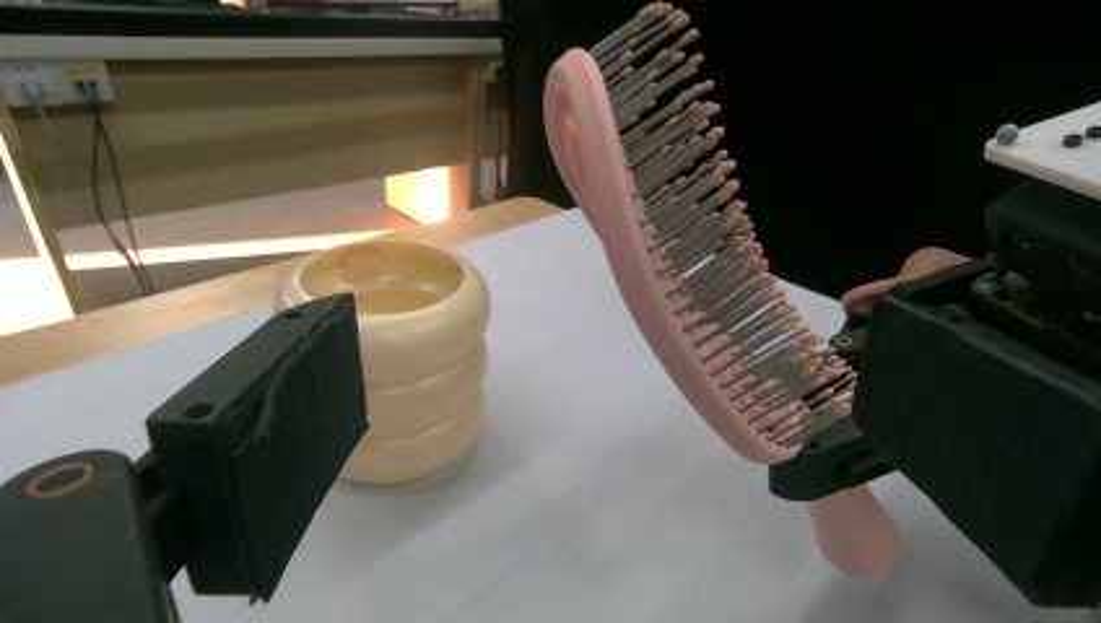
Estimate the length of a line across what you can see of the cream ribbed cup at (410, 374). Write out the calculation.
True span ~ 13.2 cm
Edges: (359, 242), (448, 469)
Span in pixels = sqrt((448 - 359)**2 + (469 - 242)**2) = 244 px
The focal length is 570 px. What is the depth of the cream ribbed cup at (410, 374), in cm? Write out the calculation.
Distance = focal length * true span / span in pixels = 570 * 13.2 / 244 = 30.8 cm
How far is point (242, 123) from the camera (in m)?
1.404
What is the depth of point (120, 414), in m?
0.313
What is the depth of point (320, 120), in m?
1.534
